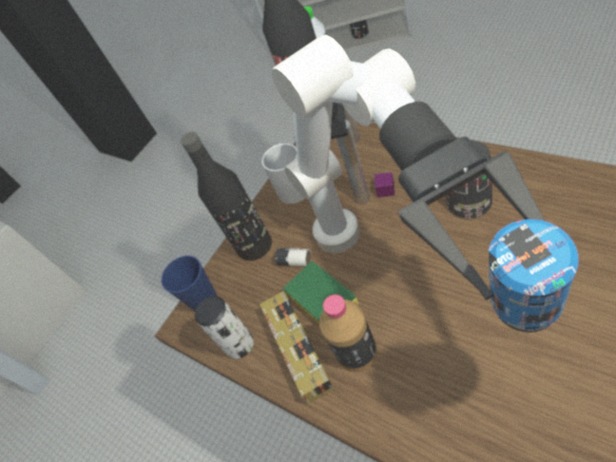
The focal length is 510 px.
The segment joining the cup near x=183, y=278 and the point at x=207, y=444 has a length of 80 cm.
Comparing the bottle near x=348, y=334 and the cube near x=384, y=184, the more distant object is the cube.
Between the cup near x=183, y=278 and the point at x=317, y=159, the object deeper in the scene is the cup near x=183, y=278.
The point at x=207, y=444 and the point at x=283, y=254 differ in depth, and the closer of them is the point at x=283, y=254.
